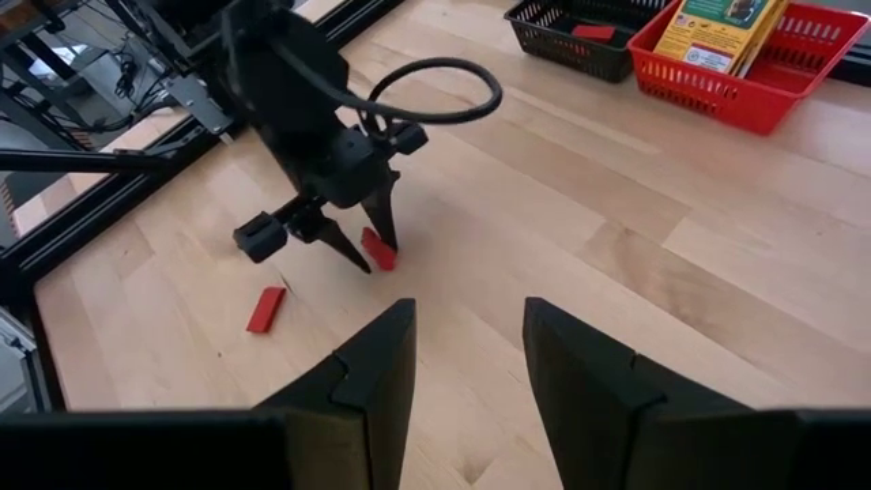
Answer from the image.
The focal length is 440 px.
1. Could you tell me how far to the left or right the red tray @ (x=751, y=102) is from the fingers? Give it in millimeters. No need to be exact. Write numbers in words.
Right: two hundred sixty millimetres.
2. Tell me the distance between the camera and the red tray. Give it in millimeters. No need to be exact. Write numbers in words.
Three hundred seventy-two millimetres.
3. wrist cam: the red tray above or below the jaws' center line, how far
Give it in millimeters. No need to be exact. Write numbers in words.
Up: thirty-six millimetres.
